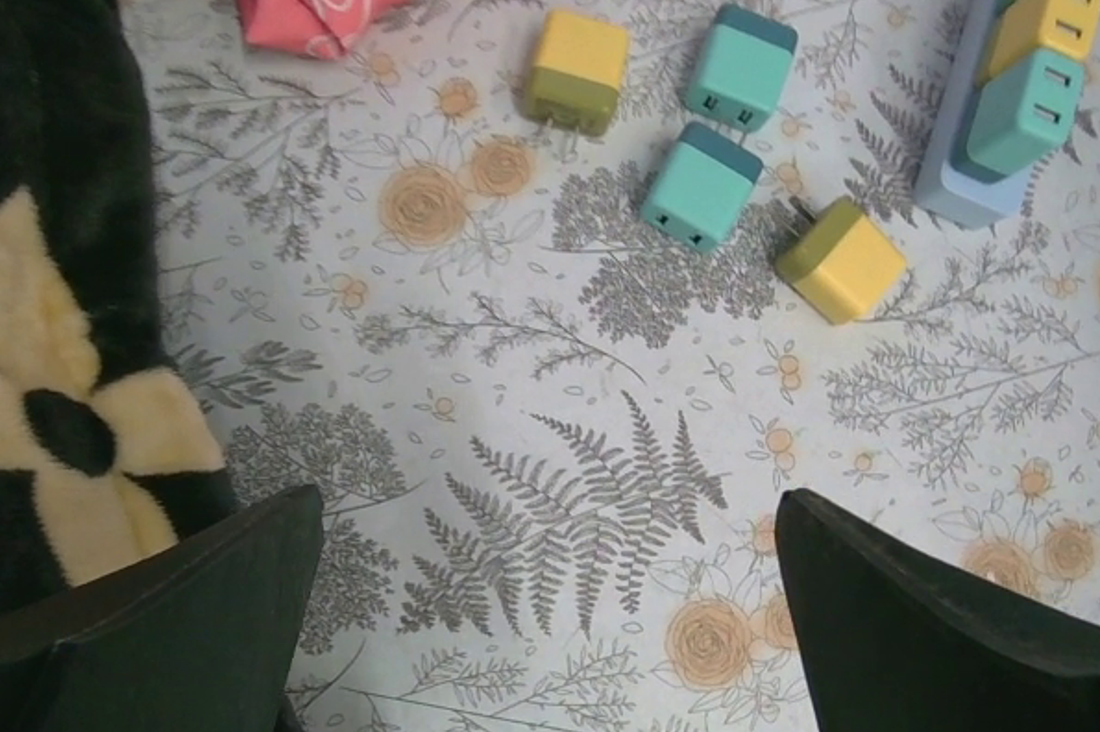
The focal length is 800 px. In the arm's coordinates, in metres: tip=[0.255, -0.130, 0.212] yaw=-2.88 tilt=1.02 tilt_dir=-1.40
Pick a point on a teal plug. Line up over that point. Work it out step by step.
Teal plug: at (707, 174)
Spot straight below the gripper: (491, 508)
Gap right in the image ≈ 0.092 m
Gap up in the image ≈ 0.148 m
Image right, in the arm's axes = (cos(yaw), sin(yaw)) = (cos(-2.88), sin(-2.88)) = (-0.966, -0.259)
Image up, in the arm's axes = (-sin(yaw), cos(yaw)) = (0.259, -0.966)
Move = gap right × image right + gap up × image up = 0.092 × (-0.966, -0.259) + 0.148 × (0.259, -0.966) = (-0.051, -0.167) m
New position = tip + move = (0.255, -0.130) + (-0.051, -0.167) = (0.204, -0.297) m
Length of the move = √((-0.051)² + (-0.167)²) = 0.175 m
Lined up to begin with (within 0.02 m)? 0.175 ≥ 0.02, so no
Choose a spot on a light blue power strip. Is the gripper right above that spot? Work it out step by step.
Light blue power strip: at (975, 202)
Spot straight below the gripper: (491, 508)
Gap right in the image ≈ 0.225 m
Gap up in the image ≈ 0.143 m
Image right, in the arm's axes = (cos(yaw), sin(yaw)) = (cos(-2.88), sin(-2.88)) = (-0.966, -0.259)
Image up, in the arm's axes = (-sin(yaw), cos(yaw)) = (0.259, -0.966)
Move = gap right × image right + gap up × image up = 0.225 × (-0.966, -0.259) + 0.143 × (0.259, -0.966) = (-0.180, -0.196) m
New position = tip + move = (0.255, -0.130) + (-0.180, -0.196) = (0.075, -0.326) m
Length of the move = √((-0.180)² + (-0.196)²) = 0.266 m
Lined up (within 0.02 m)? 0.266 ≥ 0.02, so no
